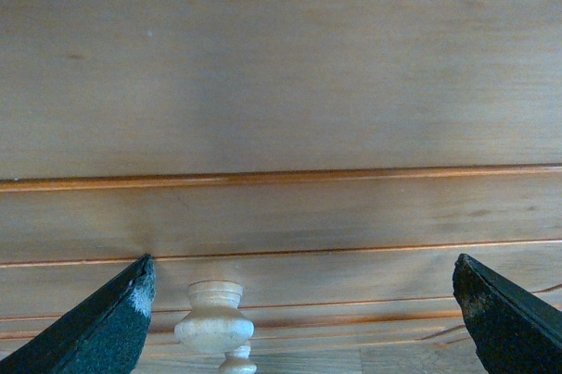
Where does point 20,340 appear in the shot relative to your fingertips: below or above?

below

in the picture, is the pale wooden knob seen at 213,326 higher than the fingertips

no

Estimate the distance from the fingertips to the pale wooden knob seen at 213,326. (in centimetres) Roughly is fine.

4cm

